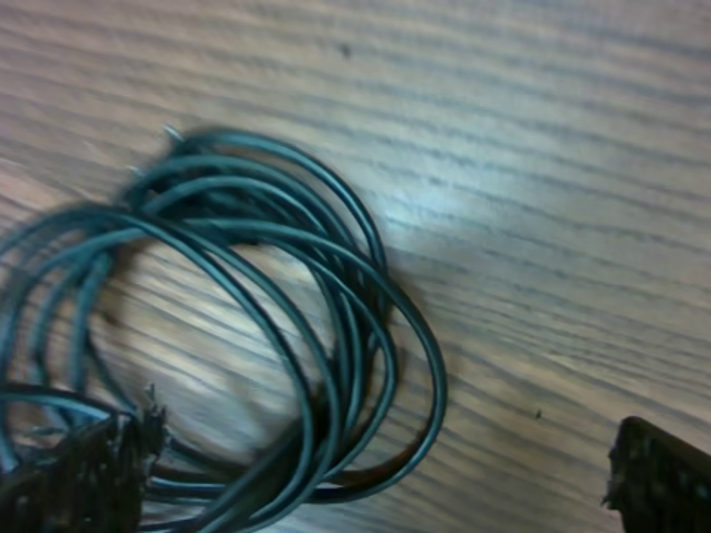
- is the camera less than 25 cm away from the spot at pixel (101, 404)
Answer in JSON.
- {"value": true}
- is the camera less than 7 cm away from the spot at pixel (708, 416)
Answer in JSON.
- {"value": false}
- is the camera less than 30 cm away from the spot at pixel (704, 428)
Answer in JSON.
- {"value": true}
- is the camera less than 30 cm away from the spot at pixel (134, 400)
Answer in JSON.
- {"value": true}
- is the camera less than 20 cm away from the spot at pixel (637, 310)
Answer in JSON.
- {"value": true}
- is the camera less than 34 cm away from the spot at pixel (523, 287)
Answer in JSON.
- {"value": true}
